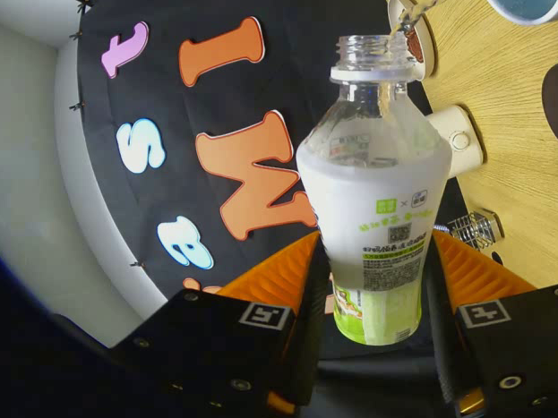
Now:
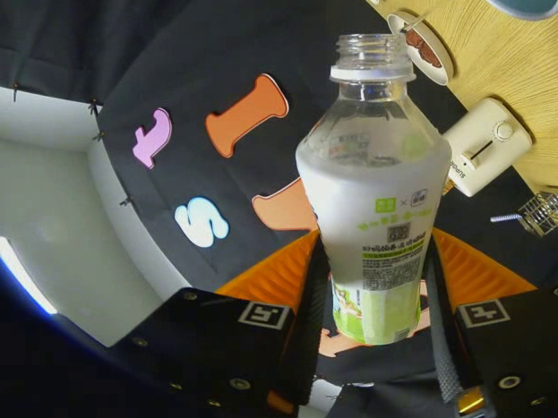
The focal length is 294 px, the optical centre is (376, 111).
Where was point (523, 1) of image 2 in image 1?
[518, 8]
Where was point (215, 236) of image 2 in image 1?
[148, 164]
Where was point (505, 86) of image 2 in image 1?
[476, 98]
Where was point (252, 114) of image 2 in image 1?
[226, 51]
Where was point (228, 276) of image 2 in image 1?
[147, 207]
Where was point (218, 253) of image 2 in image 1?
[146, 182]
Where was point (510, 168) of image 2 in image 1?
[453, 180]
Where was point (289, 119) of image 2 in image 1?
[260, 66]
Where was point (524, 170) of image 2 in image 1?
[466, 186]
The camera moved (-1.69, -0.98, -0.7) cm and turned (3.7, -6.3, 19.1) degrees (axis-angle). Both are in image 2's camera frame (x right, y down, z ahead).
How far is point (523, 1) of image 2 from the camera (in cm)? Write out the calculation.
Match in image 1: (518, 8)
Lens distortion: too large to triangulate
Depth by eye ≈ 15.9 cm
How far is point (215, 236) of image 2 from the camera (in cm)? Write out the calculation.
Match in image 1: (148, 164)
Lens distortion: too large to triangulate
Depth by eye ≈ 81.1 cm
